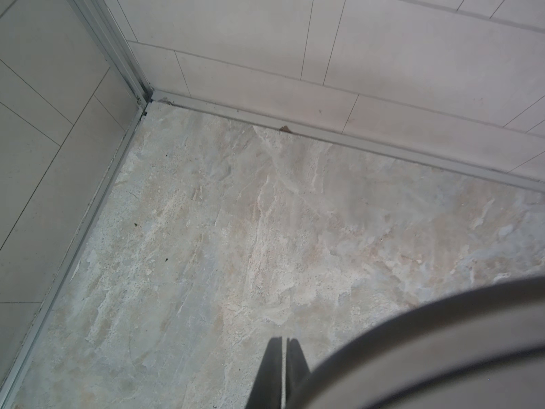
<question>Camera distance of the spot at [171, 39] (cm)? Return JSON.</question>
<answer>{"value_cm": 37.8}</answer>
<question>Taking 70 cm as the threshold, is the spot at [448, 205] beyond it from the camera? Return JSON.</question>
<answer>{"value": false}</answer>
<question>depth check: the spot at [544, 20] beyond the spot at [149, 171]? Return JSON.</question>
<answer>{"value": false}</answer>
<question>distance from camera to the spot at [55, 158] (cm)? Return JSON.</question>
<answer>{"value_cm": 35.3}</answer>
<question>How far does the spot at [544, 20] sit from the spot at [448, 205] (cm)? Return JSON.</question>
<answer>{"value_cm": 23.4}</answer>
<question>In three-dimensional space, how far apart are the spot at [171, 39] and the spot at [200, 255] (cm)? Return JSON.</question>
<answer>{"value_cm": 31.9}</answer>
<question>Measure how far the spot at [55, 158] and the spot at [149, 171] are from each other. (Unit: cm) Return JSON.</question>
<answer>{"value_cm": 12.0}</answer>
